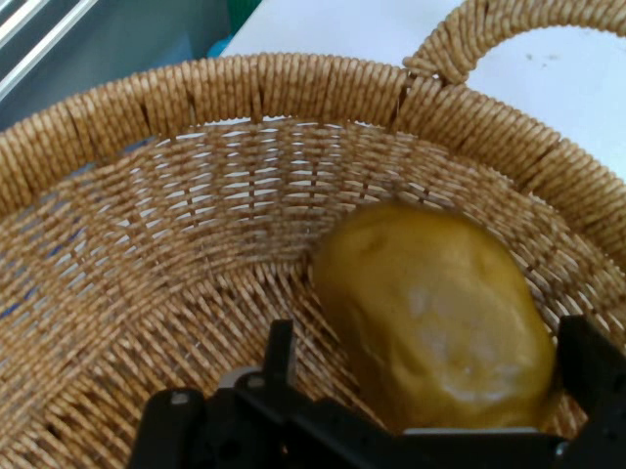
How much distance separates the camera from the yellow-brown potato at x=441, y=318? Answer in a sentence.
It's about 0.175 m away.
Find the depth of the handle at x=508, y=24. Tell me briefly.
0.167 m.
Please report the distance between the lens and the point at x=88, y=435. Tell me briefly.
Around 0.204 m.
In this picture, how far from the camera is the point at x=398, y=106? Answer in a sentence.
The point at x=398, y=106 sits about 0.195 m away.
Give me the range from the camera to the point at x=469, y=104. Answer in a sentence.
It's 0.186 m away.
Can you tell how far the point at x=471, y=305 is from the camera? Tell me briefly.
Looks like 0.176 m.
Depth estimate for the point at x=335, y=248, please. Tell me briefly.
Roughly 0.197 m from the viewpoint.
